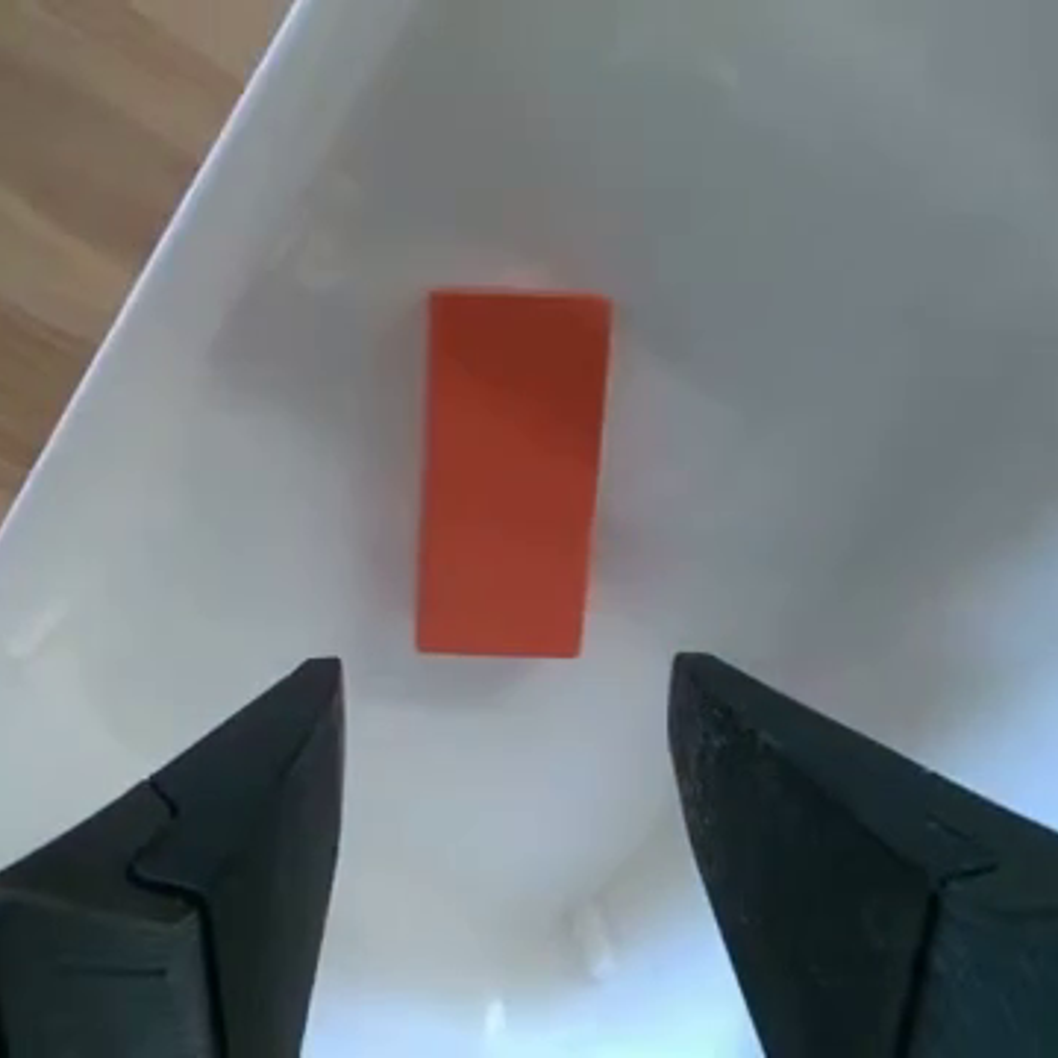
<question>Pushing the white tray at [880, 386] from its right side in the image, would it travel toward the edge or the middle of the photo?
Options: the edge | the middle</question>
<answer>the middle</answer>
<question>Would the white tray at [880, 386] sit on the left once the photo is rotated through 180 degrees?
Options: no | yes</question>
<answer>yes</answer>
